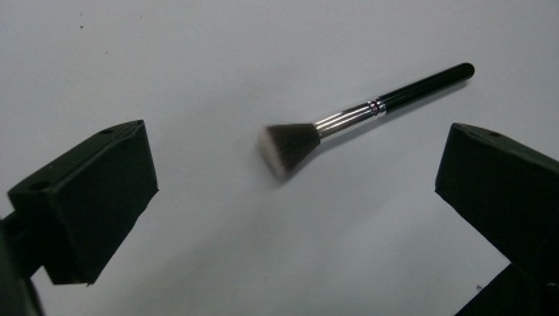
Please work out how wide the shiny metal ferrule is. No need to be exact. Write numbers in words. -> thirteen millimetres
